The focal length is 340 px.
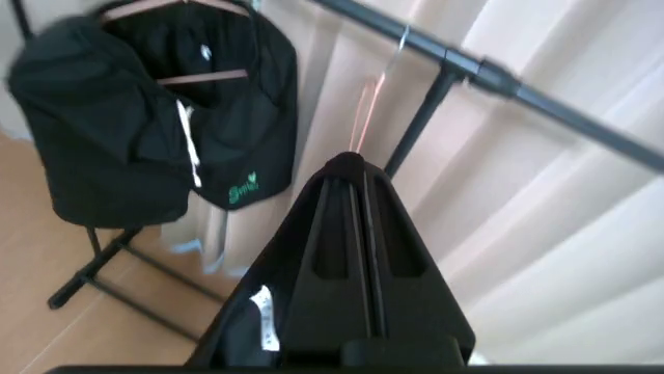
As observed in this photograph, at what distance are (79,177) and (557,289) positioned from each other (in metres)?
1.013

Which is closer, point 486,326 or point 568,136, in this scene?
point 568,136

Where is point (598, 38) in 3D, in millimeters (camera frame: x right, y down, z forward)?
(391, -217, 484)

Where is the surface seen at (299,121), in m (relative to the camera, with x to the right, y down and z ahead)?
(-0.070, -0.155, 0.783)

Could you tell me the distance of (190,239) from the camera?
1.342m

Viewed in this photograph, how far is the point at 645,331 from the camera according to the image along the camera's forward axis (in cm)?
76.1

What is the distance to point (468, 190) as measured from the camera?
2.393 feet

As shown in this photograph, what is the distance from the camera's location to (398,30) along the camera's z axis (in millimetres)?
375

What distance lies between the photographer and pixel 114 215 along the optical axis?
2.158 feet

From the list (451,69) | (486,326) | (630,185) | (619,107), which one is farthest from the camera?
(486,326)

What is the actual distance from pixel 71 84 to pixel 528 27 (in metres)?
0.660

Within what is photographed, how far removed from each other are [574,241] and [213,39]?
2.589ft

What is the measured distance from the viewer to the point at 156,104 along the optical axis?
0.507 metres

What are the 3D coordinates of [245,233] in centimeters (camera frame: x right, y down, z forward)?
(-28.7, 15.4, 114.9)

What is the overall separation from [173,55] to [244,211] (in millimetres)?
578

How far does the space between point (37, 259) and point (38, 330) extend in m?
0.264

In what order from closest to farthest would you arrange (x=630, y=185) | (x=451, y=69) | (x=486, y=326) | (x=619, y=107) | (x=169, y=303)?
(x=451, y=69)
(x=619, y=107)
(x=630, y=185)
(x=486, y=326)
(x=169, y=303)

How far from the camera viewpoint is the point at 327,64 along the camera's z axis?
65.1cm

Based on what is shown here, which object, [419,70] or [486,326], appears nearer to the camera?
[419,70]

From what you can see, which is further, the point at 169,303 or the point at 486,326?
the point at 169,303

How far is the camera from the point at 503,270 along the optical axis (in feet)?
2.682

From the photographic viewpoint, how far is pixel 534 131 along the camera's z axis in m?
0.589

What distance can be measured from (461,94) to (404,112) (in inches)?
4.28
